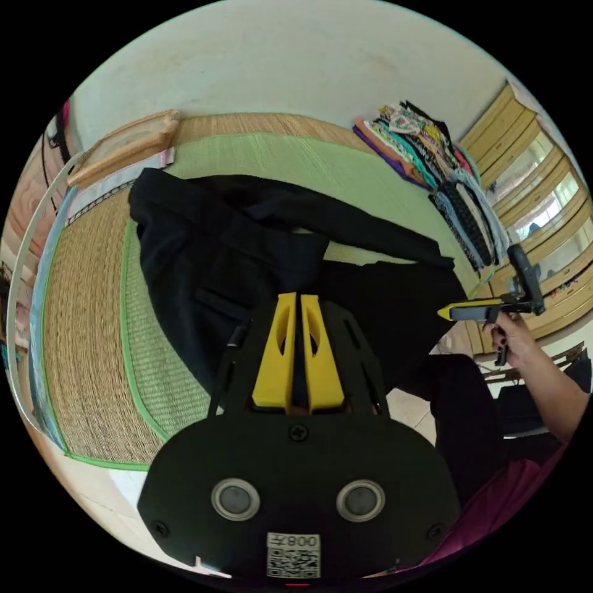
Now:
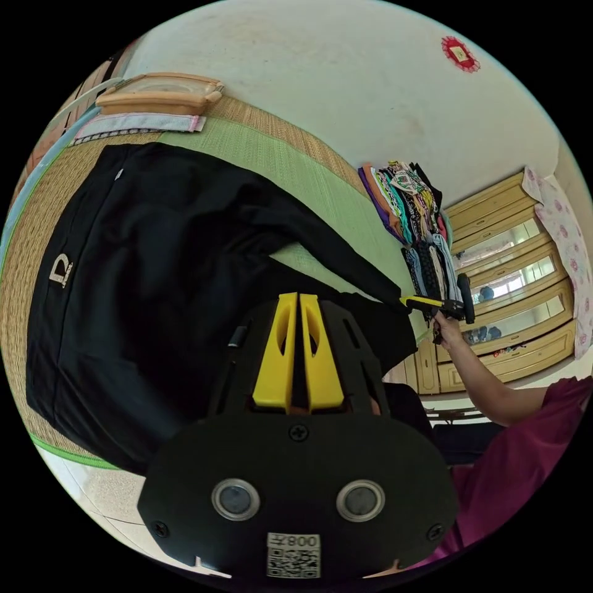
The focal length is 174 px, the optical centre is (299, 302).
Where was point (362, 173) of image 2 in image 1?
[358, 130]
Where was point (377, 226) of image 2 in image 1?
[392, 179]
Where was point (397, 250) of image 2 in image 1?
[424, 199]
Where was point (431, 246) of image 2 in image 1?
[458, 184]
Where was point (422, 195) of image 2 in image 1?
[426, 131]
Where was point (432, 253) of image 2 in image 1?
[461, 192]
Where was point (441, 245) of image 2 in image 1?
[468, 180]
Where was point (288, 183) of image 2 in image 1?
[274, 170]
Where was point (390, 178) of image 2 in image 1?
[387, 124]
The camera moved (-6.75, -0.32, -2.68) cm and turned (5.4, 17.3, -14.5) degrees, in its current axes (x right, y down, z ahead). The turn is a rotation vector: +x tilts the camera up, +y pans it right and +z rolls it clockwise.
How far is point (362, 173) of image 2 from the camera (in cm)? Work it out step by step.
Match in image 1: (358, 130)
Lens distortion: too large to triangulate
Estimated depth ~ 93.3 cm
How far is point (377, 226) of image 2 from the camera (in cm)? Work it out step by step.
Match in image 1: (392, 179)
Lens distortion: too large to triangulate
Estimated depth ~ 81.8 cm
